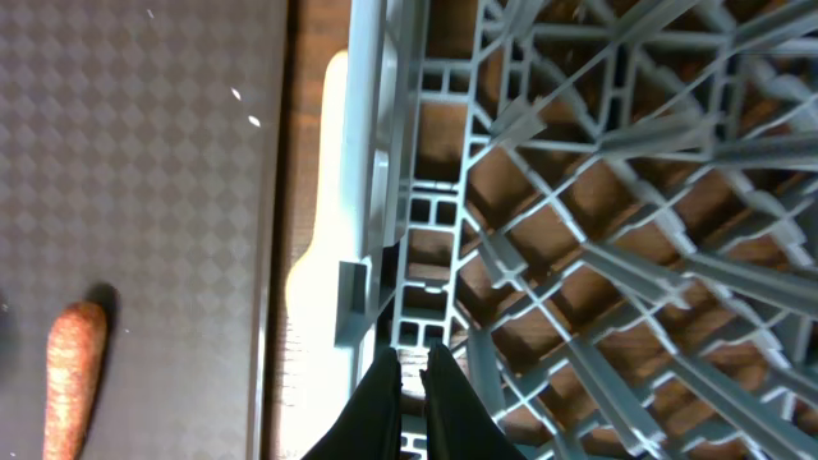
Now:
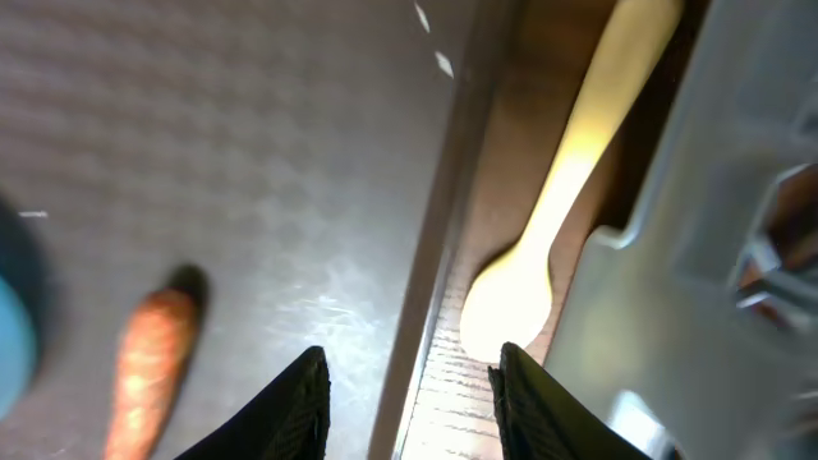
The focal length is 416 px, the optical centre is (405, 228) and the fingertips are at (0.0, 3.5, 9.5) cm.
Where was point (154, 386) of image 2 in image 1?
[73, 376]
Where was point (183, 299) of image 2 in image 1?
[94, 308]
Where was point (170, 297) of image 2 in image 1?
[84, 306]
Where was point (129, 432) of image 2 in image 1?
[57, 419]
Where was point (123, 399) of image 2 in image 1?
[50, 389]
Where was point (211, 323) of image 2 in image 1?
[120, 325]
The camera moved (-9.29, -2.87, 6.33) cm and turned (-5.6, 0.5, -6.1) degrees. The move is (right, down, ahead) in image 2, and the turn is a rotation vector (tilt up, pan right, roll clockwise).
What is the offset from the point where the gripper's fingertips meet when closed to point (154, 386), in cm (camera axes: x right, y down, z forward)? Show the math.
Match in image 1: (73, 376)
Lens distortion: small
Without the rotation = (73, 376) rotated by (5.6, -0.5, 6.1) degrees = (64, 297)
Parallax in x = 64 - 154 = -90 px
Pixels from centre = 64 - 405 = -341 px
Depth = (focal length × move right - pixels from centre × move ahead) / parallax = (416 × (-9.29) - (-341) × 6.33) / (-90) = (-3864.64 - (-2158.53)) / (-90) = -1706.11 / (-90) = 19.0 cm
Right of the camera ≈ -11.6 cm
Down from the camera ≈ 7.3 cm
Offset = (right, down, depth) - fingertips = (-11.6, 7.3, 19.0) - (0.0, 3.5, 9.5) = (-11.6, 3.8, 9.5) cm
Between the fingers? no
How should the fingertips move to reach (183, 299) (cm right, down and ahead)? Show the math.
Match in image 1: (94, 308)
Lens distortion: small
Without the rotation = (94, 308) rotated by (5.6, -0.5, 6.1) degrees = (87, 234)
Parallax in x = 87 - 183 = -96 px
Pixels from centre = 87 - 405 = -318 px
Depth = (focal length × move right - pixels from centre × move ahead) / parallax = (416 × (-9.29) - (-318) × 6.33) / (-96) = (-3864.64 - (-2012.94)) / (-96) = -1851.7 / (-96) = 19.3 cm
Right of the camera = (x - centre x) × depth / focal length = (183 - 405) × 19.3 / 416 = -10.3 cm
Down from the camera = (y - centre y) × depth / focal length = (299 - 228) × 19.3 / 416 = 3.3 cm
Offset = (right, down, depth) - fingertips = (-10.3, 3.3, 19.3) - (0.0, 3.5, 9.5) = (-10.3, -0.2, 9.8) cm
Between the fingers? no
